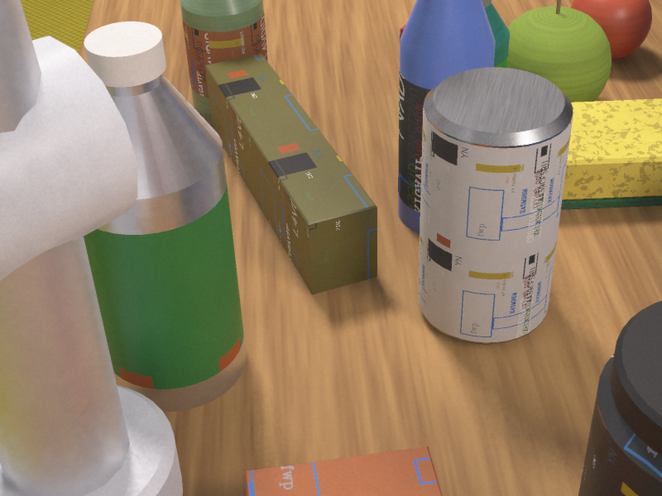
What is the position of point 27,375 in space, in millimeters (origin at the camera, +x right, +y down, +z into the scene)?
(-105, 44, 359)

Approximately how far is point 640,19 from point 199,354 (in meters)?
0.410

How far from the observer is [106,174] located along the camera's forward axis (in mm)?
330

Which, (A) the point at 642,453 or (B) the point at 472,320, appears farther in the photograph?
(B) the point at 472,320

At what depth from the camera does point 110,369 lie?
39.3 cm

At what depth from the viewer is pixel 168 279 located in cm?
43.6

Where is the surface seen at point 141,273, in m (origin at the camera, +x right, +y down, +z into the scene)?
(-0.079, 0.010, 0.432)

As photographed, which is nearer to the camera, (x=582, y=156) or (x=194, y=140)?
(x=194, y=140)

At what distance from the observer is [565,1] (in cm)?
81.6

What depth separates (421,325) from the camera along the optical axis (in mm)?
525

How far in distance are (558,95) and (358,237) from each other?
0.130 m

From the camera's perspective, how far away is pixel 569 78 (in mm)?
635

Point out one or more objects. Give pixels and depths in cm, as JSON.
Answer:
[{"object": "bottle", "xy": [165, 236], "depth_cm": 42.3}]

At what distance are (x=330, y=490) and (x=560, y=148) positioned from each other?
0.177 metres

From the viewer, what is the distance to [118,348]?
46.6cm

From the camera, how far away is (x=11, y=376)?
358 mm

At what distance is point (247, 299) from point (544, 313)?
15.2cm
